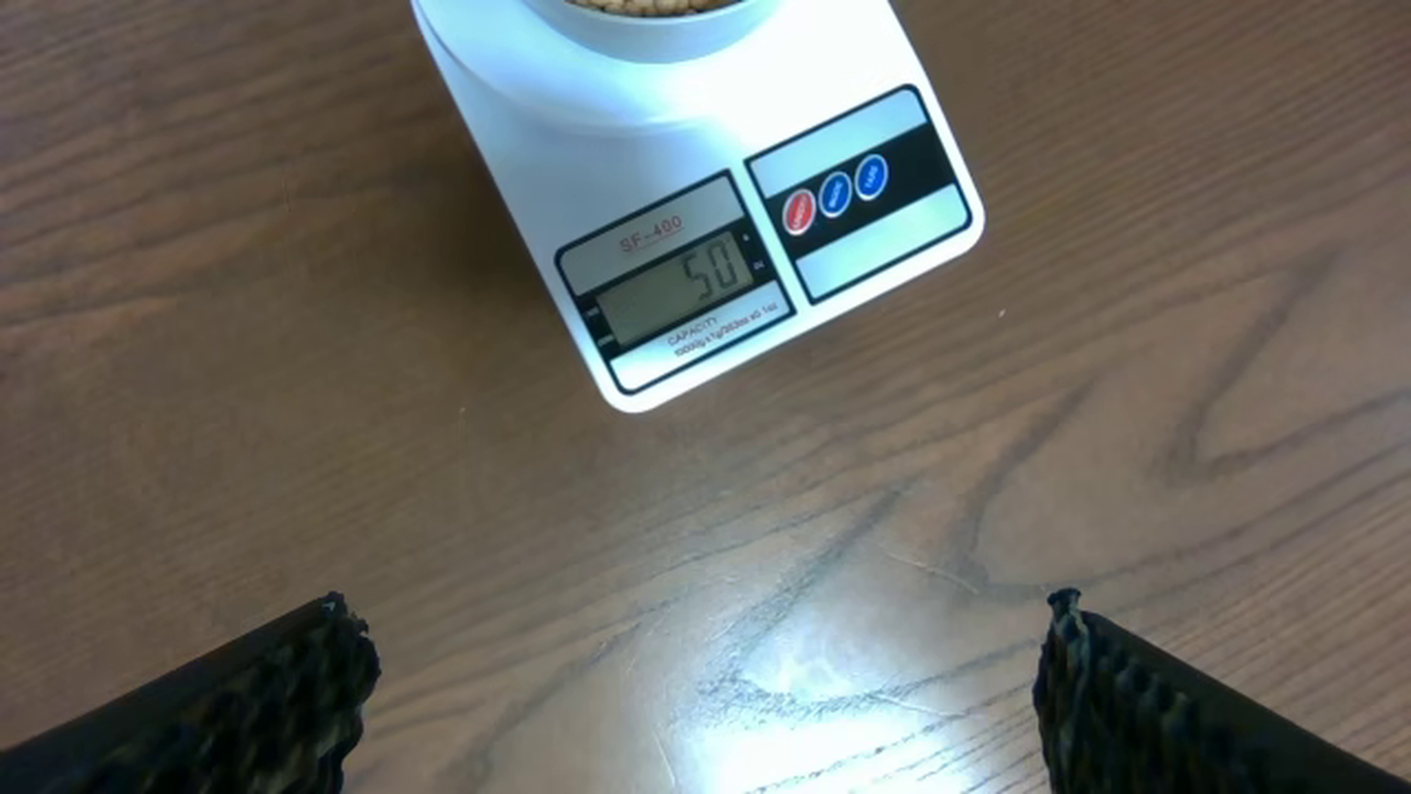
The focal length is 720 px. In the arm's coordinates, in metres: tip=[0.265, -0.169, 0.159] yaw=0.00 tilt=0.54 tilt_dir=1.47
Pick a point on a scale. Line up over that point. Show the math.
Scale: pixel (737, 186)
Where the gripper would land: (678, 527)
Offset right in the image ≈ 0.018 m
Offset up in the image ≈ 0.118 m
Image right, in the arm's axes = (cos(yaw), sin(yaw)) = (cos(0.00), sin(0.00)) = (1.000, 0.000)
Image up, in the arm's axes = (-sin(yaw), cos(yaw)) = (0.000, 1.000)
Move = offset right × image right + offset up × image up = 0.018 × (1.000, 0.000) + 0.118 × (0.000, 1.000) = (0.018, 0.118) m
Target = tip + move = (0.265, -0.169) + (0.018, 0.118) = (0.283, -0.051) m
Distance to move = √(0.018² + 0.118²) = 0.119 m
Already lined up (within 0.02 m)? 0.119 ≥ 0.02, so no
